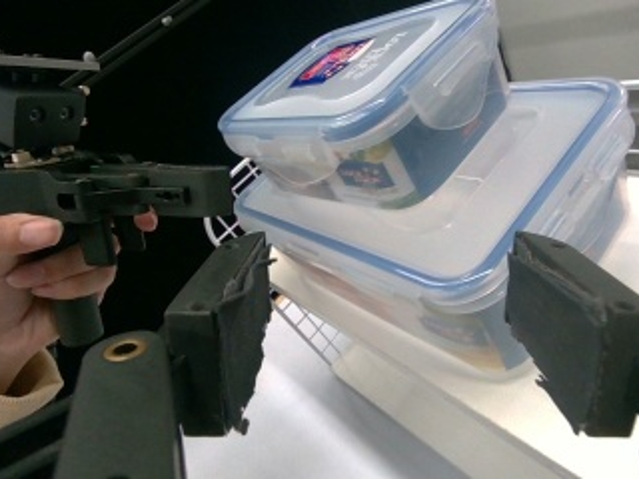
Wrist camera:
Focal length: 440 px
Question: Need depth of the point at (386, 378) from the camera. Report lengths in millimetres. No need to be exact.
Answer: Approx. 442 mm

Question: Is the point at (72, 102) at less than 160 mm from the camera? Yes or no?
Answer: No

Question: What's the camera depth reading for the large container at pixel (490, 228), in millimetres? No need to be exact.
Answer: Approx. 152 mm

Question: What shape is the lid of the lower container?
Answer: It is rectangular with rounded corners.

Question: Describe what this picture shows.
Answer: Two clear plastic containers with blue-edged lids are stacked on a white shelf between dark gripper jaws, while a hand holds a black device on the left.

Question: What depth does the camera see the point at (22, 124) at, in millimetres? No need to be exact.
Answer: Approx. 246 mm

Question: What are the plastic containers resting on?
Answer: A white shelf

